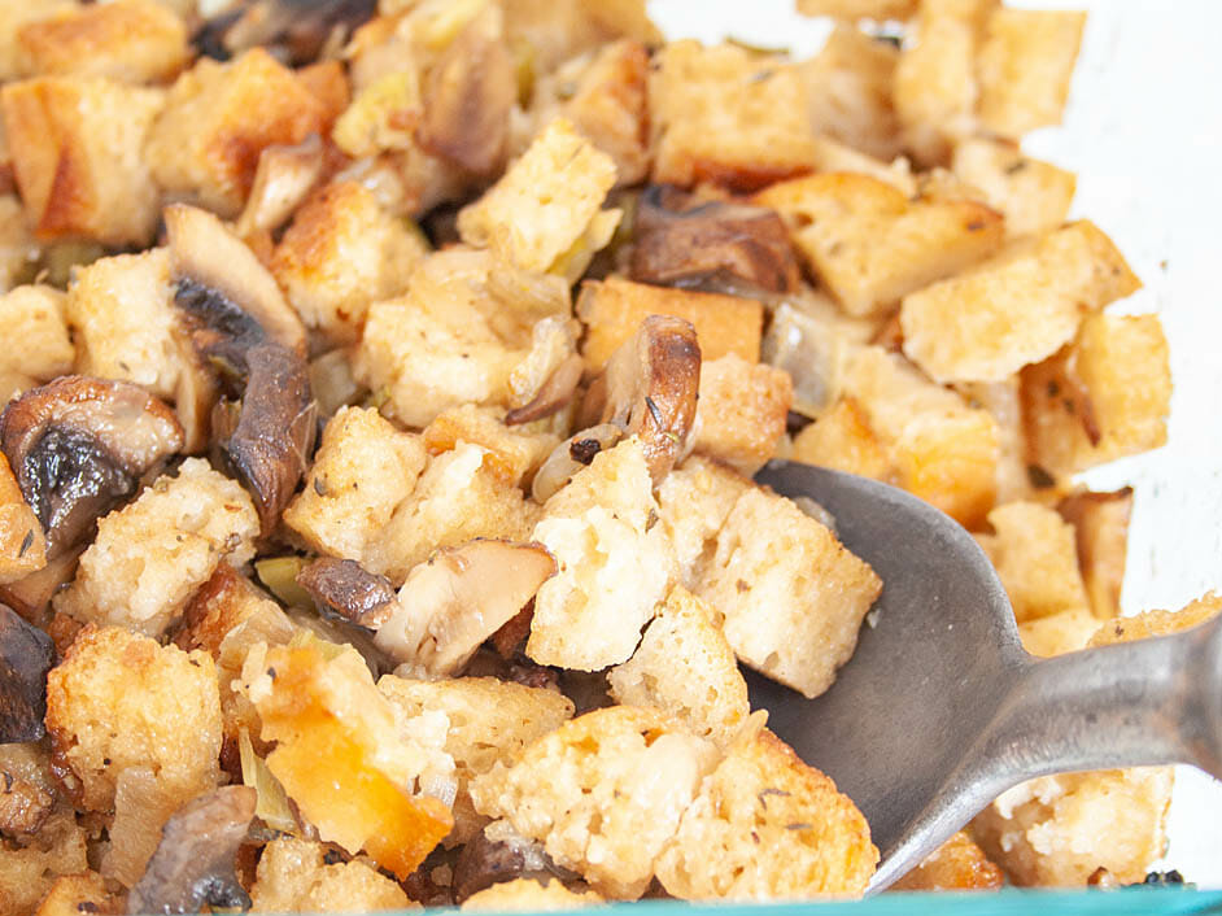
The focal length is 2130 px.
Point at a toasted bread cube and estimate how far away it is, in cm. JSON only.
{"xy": [880, 235], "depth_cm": 27.9}
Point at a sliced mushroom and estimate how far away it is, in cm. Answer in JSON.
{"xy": [83, 450], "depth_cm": 24.4}
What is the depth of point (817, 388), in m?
0.278
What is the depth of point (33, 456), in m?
0.242
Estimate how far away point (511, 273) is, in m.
0.265
